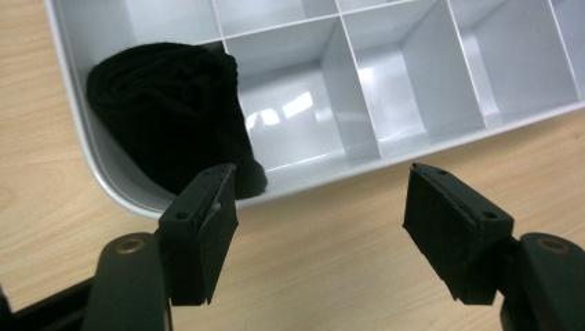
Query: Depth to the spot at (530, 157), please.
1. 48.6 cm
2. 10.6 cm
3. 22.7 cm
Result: 3
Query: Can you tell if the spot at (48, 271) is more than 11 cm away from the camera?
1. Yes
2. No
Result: 1
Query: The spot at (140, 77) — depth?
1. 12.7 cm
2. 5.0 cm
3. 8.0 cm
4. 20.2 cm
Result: 1
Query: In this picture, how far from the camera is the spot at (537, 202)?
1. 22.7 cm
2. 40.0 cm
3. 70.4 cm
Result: 1
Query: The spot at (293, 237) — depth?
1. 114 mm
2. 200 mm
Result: 2
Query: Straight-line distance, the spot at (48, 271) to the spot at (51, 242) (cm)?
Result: 1.7 cm
